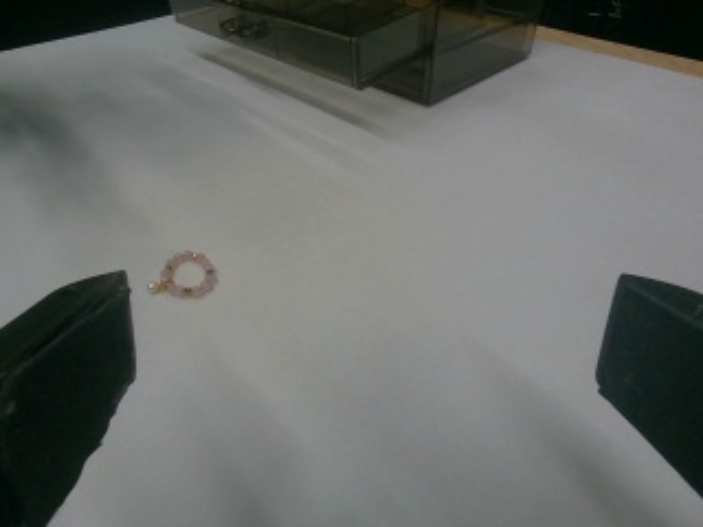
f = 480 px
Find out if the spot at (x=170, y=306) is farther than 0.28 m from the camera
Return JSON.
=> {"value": false}
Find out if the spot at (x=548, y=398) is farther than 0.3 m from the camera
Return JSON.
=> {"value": false}
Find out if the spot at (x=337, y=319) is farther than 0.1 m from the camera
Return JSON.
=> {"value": true}
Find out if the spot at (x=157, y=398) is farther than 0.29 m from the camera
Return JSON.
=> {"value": false}
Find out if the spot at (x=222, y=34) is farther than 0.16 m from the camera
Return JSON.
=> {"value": true}
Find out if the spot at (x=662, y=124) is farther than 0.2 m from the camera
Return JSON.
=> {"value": true}
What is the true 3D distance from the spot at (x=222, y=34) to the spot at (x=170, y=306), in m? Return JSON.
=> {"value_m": 0.248}
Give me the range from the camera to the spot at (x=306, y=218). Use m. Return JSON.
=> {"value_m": 0.242}
